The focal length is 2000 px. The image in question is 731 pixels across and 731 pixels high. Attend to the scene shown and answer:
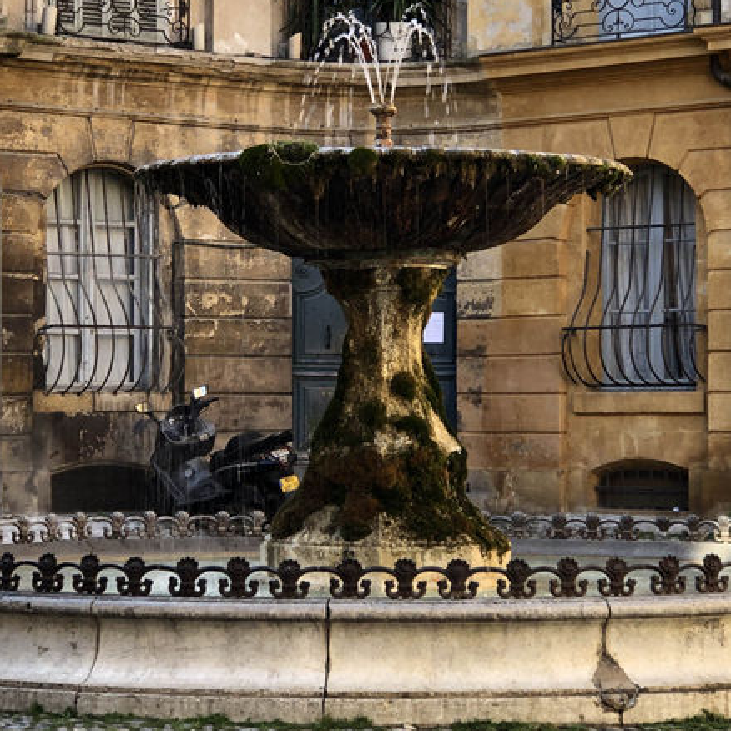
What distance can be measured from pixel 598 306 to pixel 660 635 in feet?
35.2

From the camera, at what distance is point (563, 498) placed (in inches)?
721

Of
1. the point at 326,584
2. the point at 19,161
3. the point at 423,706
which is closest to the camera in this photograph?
the point at 423,706

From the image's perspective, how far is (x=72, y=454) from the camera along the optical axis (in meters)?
18.0

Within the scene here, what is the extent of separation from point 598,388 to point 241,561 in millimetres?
10549

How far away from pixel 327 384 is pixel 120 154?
300cm

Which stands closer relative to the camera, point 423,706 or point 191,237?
point 423,706

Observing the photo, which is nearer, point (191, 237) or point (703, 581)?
point (703, 581)

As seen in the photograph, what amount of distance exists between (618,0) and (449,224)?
377 inches

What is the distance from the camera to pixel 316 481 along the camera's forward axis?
31.7ft

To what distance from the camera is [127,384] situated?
18.6m

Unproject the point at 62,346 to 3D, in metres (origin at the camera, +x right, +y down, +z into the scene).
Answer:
(-2.76, -0.18, 18.28)

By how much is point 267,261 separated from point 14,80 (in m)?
3.00

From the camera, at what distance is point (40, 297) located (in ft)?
58.8

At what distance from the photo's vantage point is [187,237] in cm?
1871

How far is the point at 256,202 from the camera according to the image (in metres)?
9.39

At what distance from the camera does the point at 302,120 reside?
19184 millimetres

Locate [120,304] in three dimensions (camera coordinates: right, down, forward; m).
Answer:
(-2.28, -0.57, 18.64)

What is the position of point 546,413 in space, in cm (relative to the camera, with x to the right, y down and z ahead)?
(167, 44, 1843)

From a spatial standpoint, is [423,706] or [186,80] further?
[186,80]

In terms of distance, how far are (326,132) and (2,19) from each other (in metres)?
3.40

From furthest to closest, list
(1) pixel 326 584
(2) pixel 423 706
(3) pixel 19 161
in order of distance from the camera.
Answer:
(3) pixel 19 161
(1) pixel 326 584
(2) pixel 423 706

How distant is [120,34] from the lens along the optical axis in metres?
18.4
